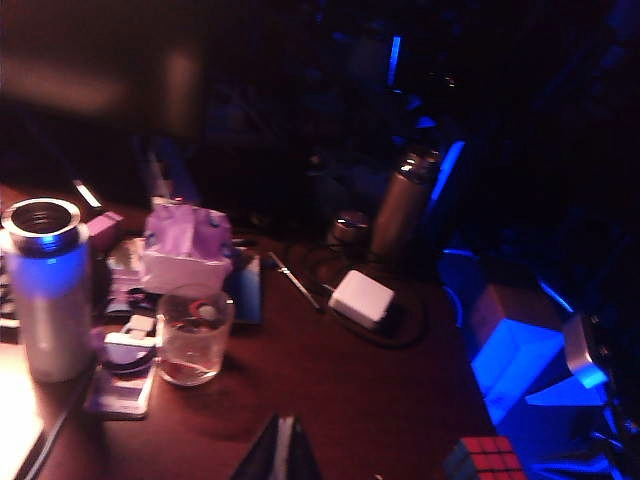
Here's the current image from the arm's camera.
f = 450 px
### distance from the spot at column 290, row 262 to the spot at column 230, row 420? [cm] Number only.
29.4

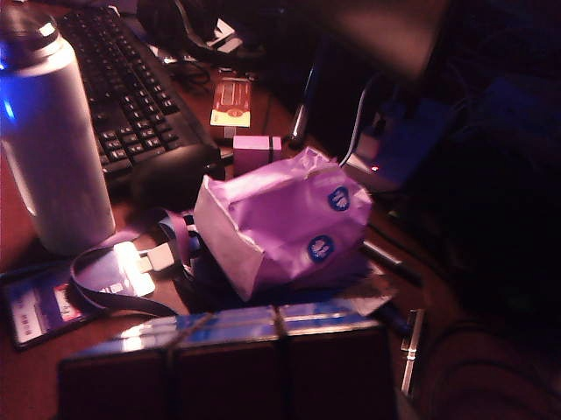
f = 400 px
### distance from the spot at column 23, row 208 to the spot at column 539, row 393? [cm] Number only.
49.3

